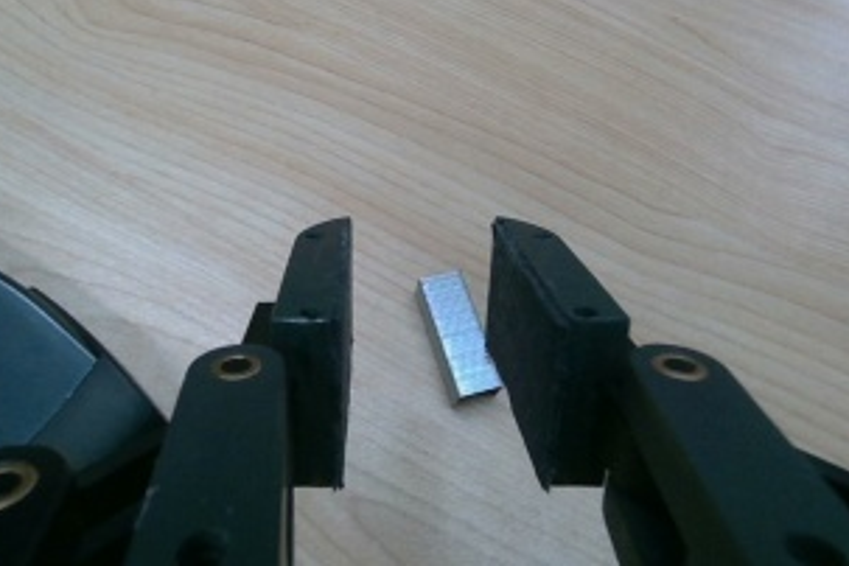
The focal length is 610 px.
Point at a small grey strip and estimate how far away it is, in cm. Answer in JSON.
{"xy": [444, 298], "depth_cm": 16.8}
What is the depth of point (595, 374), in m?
0.073
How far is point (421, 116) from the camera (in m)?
0.216
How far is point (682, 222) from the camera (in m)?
0.197
